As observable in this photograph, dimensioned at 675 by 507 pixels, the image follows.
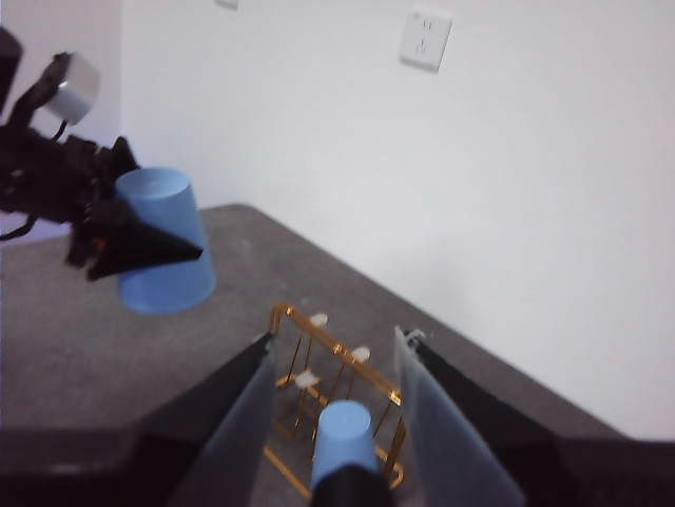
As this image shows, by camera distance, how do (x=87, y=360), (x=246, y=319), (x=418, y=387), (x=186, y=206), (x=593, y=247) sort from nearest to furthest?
1. (x=418, y=387)
2. (x=186, y=206)
3. (x=87, y=360)
4. (x=593, y=247)
5. (x=246, y=319)

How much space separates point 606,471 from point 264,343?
8.2 cm

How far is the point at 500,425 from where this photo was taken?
0.278ft

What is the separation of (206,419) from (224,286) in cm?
85.3

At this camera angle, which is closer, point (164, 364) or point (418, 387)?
point (418, 387)

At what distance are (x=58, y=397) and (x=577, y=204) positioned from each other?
79.9 centimetres

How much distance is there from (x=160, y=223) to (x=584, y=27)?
2.142ft

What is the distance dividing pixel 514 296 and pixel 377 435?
14.29 inches

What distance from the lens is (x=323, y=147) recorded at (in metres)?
1.039

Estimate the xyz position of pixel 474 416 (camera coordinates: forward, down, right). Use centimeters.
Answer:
(8.7, 3.0, 2.3)

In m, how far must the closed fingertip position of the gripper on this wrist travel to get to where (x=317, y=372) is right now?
0.664

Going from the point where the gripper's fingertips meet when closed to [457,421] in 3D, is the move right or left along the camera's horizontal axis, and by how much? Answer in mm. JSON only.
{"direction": "right", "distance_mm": 21}

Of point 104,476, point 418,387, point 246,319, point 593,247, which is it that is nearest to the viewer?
point 104,476

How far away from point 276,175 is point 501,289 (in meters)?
0.586

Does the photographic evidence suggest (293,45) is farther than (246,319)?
Yes

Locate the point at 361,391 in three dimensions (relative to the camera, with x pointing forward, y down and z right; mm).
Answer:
(756, 222, 24)

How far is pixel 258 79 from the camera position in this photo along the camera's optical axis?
43.00 inches

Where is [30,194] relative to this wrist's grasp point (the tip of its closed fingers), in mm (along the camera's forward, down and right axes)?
(213, -67, -229)

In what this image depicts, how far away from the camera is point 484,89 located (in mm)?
798

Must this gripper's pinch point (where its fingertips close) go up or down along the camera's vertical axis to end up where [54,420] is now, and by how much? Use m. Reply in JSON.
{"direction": "down", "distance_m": 0.185}

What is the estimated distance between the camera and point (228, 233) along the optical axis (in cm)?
108.7

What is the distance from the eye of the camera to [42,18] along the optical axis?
1.063 m

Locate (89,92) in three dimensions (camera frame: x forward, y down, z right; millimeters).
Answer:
(352, -118, -189)

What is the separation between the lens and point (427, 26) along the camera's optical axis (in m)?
0.829

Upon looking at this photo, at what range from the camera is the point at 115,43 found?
123.7cm

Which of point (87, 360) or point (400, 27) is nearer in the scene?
point (87, 360)

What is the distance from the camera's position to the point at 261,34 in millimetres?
1051
